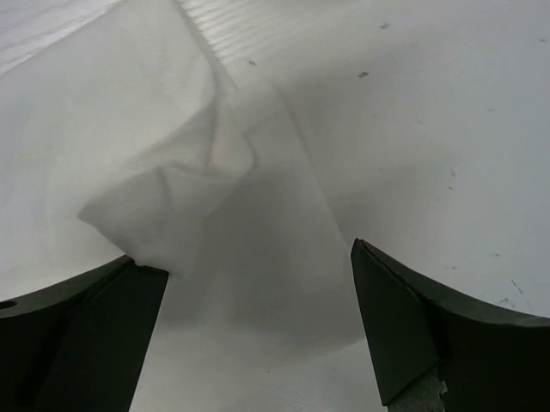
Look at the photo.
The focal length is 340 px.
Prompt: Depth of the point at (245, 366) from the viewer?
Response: ~7.6 inches.

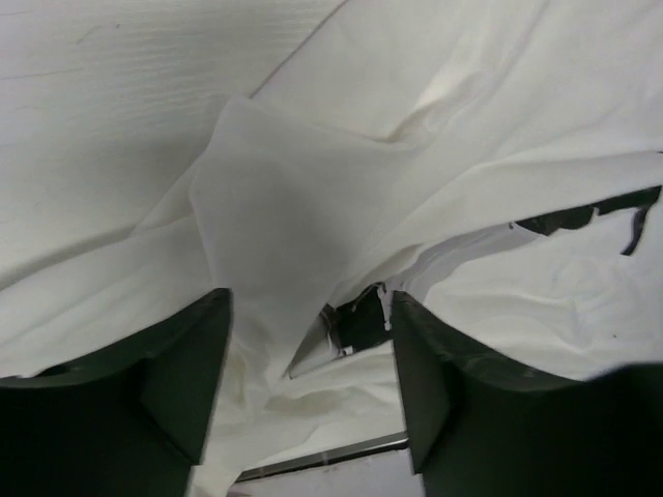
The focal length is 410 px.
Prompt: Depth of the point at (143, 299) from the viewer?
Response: ~7.9 inches.

